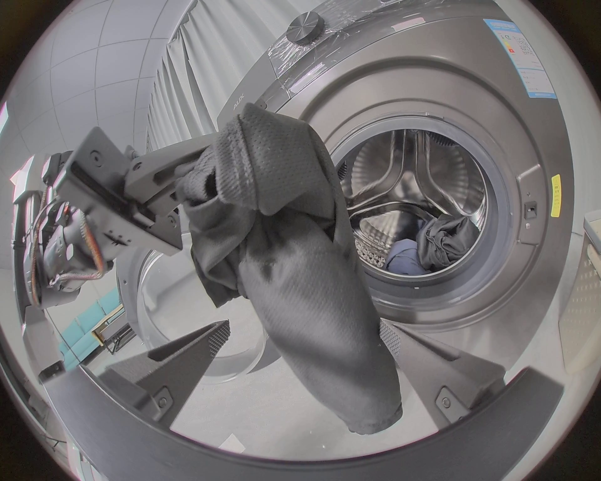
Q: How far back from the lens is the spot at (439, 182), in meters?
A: about 0.354 m
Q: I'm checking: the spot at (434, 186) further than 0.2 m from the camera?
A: yep
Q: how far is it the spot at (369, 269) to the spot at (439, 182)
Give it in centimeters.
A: about 31.8 cm
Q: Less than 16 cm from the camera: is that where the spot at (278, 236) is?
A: yep
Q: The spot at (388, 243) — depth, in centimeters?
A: about 55.1 cm
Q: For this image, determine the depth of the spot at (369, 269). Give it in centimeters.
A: about 36.3 cm
